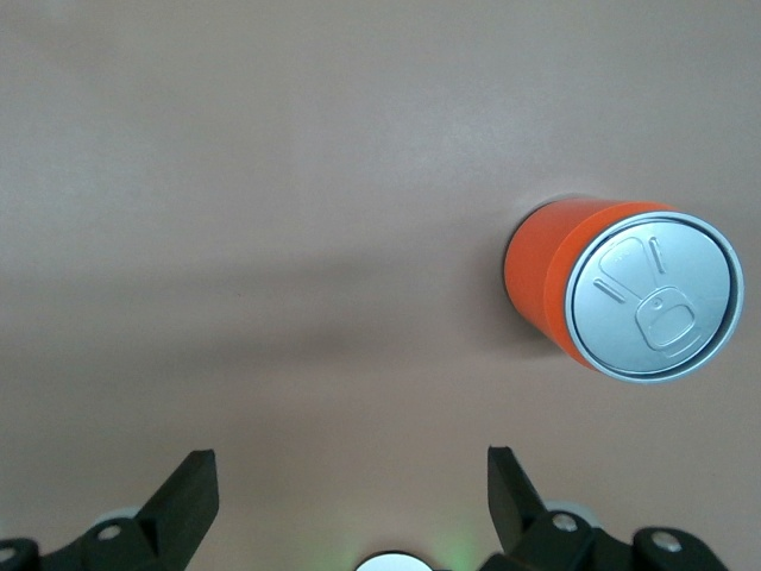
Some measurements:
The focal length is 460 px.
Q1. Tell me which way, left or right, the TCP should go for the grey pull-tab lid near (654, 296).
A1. Hmm, right.

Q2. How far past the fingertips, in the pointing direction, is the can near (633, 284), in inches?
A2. 10.3 inches more.

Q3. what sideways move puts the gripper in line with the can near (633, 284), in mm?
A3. For the can near (633, 284): 245 millimeters to the right.

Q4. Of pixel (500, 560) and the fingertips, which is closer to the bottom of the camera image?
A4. Pixel (500, 560) is nearer the bottom of the camera image than the fingertips.

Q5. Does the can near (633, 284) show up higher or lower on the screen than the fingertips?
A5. In the image, the can near (633, 284) appears higher than the fingertips.

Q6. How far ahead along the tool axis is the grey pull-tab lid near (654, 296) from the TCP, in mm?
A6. 262 millimeters forward.

